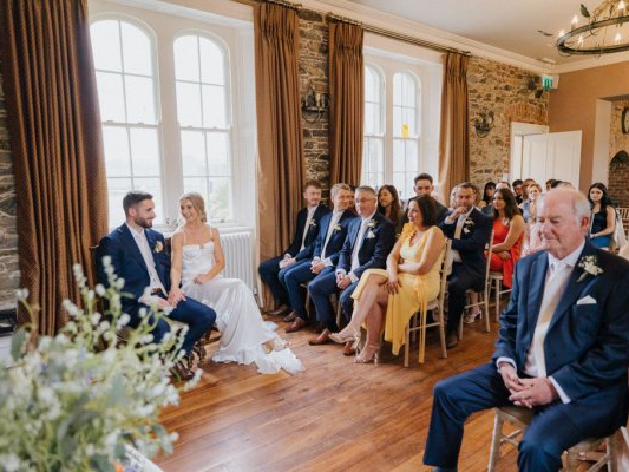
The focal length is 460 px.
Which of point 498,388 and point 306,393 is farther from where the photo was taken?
point 306,393

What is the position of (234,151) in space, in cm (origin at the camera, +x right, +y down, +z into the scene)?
(-84, -89, 489)

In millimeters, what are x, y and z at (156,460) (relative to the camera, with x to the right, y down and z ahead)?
(-783, 1116, 2314)

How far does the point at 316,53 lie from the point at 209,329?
10.6 feet

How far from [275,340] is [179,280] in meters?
0.87

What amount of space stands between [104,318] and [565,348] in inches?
119

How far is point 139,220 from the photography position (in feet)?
10.6

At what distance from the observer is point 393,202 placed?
477 centimetres

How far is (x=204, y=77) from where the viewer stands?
4.67m

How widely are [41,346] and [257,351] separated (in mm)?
2746

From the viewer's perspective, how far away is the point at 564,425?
5.24 feet

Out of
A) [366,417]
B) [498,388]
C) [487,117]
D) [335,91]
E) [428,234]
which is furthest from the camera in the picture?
[487,117]

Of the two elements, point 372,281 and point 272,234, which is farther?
point 272,234

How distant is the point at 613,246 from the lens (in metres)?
5.13

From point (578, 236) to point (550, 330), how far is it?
386 mm

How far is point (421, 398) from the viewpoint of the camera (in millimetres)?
2866

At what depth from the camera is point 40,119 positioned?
3.40 m

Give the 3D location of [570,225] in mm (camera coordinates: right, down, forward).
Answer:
(996, -39, 1762)

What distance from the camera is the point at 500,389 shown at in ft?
6.16

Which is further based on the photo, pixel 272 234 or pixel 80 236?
pixel 272 234

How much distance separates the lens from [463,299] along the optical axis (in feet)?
12.2

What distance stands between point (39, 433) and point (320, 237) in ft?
12.2

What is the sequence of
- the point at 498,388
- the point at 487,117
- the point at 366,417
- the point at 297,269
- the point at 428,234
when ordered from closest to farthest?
the point at 498,388 < the point at 366,417 < the point at 428,234 < the point at 297,269 < the point at 487,117
